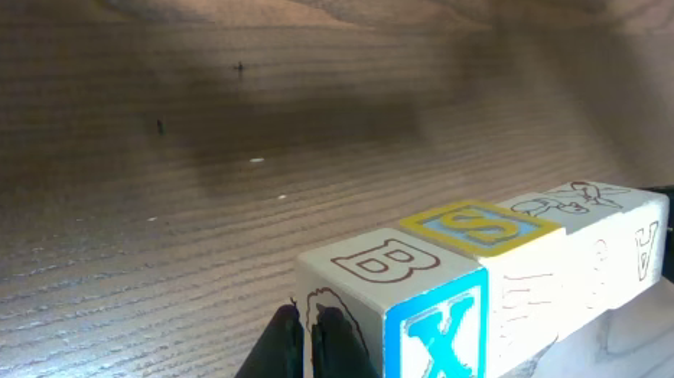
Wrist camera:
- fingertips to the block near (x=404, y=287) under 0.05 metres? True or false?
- True.
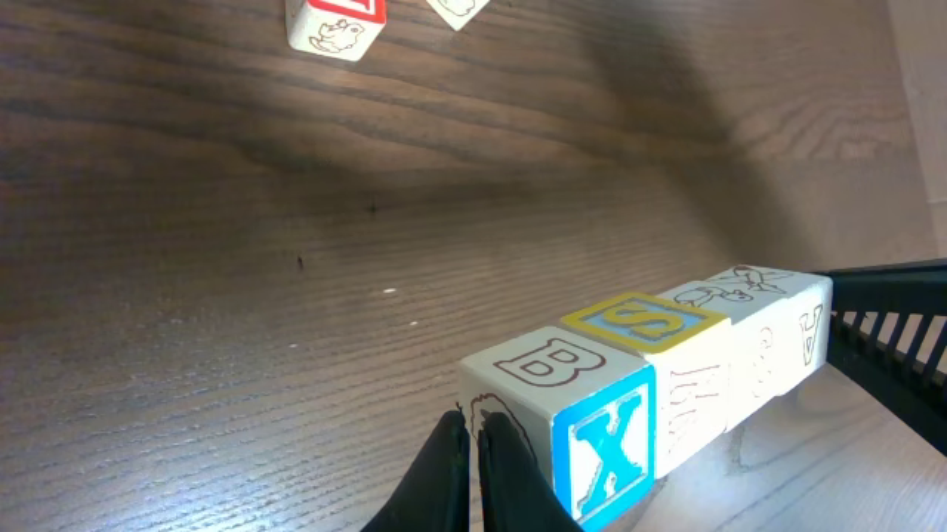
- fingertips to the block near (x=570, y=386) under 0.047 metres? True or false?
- True.
